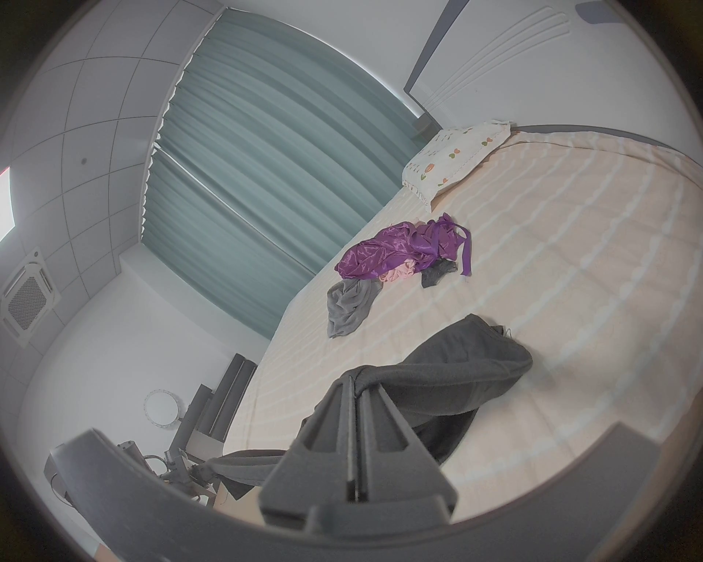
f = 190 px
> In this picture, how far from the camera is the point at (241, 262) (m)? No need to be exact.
I'd say 2.05 meters.
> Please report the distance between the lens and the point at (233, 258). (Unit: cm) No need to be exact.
202 centimeters or so.
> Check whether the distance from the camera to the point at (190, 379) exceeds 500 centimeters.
no
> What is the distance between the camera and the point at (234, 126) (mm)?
1212 millimeters or so.
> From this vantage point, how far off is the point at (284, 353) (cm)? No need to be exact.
It's 96 centimeters away.
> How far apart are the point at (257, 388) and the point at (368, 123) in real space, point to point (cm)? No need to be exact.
Straight line: 199 centimeters.
